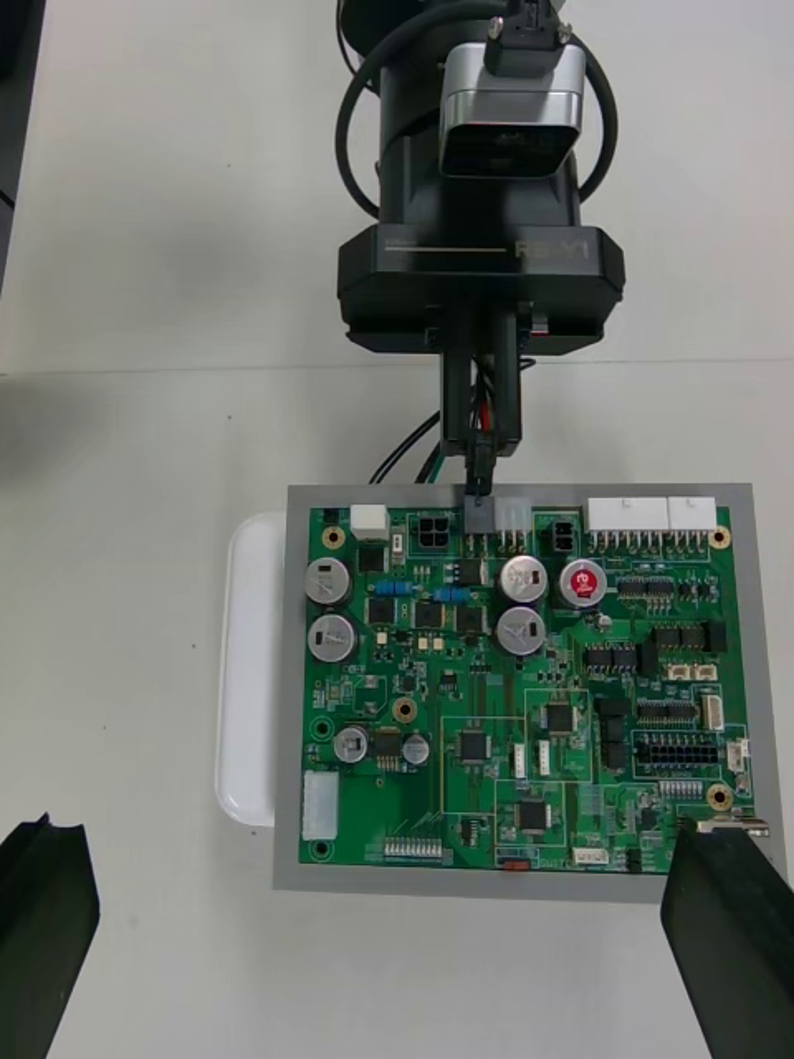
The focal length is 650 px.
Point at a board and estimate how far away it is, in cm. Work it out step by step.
Position in the image: (429, 730)
Edge pixels: (305, 683), (743, 692)
Apparent size = √((743 − 305)² + (692 − 683)²) = 438 px
Real size ≈ 16.9 cm
Depth = focal length × real size / apparent size = 650 × 16.9 / 438 = 25.1 cm
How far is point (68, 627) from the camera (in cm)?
42.6
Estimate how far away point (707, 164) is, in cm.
46.0
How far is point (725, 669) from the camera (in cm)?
24.7
